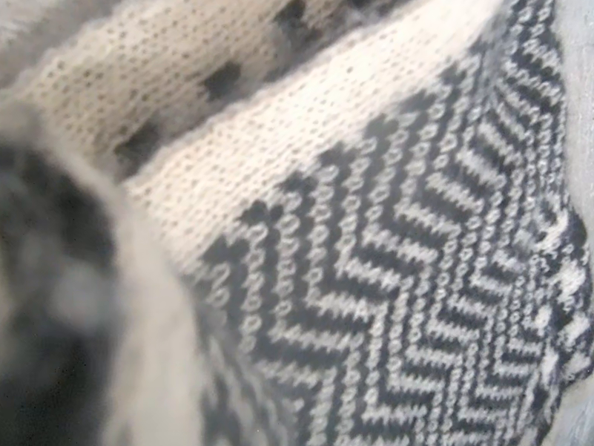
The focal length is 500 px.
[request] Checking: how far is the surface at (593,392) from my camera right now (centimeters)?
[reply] In this image, the depth of the surface at (593,392) is roughly 36.2 centimeters.
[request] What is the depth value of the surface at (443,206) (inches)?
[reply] The distance between the lens and the surface at (443,206) is 5.2 inches.
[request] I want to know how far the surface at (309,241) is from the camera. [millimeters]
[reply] Along the camera's viewing axis, the surface at (309,241) is 102 millimeters out.
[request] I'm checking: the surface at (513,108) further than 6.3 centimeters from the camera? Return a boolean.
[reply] True
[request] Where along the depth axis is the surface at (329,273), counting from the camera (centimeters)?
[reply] From where the picture was taken, the surface at (329,273) is about 10.9 centimeters away.
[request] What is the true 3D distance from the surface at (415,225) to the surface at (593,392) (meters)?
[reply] The vector from the surface at (415,225) to the surface at (593,392) has a length of 0.311 meters.
